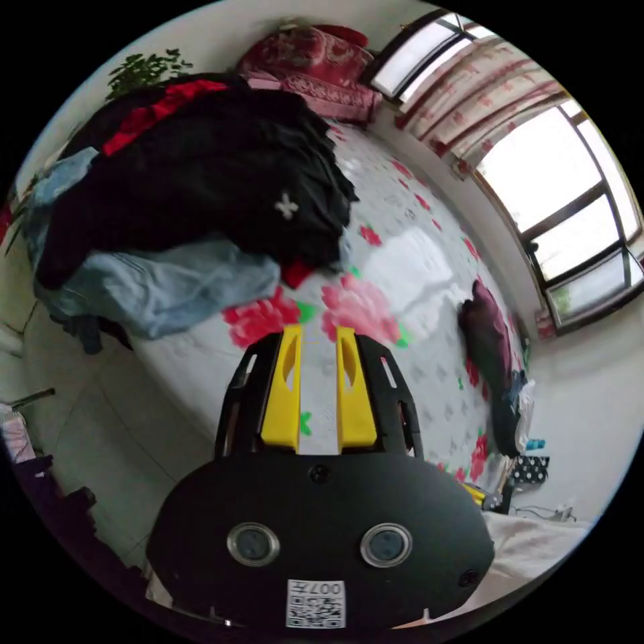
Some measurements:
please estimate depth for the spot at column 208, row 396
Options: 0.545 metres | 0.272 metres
0.272 metres
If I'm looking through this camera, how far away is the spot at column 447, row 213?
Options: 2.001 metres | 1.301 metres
1.301 metres
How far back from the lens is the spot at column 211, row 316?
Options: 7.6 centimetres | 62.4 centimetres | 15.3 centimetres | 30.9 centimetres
30.9 centimetres
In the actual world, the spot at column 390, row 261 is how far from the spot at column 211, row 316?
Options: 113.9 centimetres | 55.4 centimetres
55.4 centimetres
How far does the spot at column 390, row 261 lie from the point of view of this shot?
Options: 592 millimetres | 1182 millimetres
592 millimetres
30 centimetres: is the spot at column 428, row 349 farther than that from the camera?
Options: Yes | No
Yes
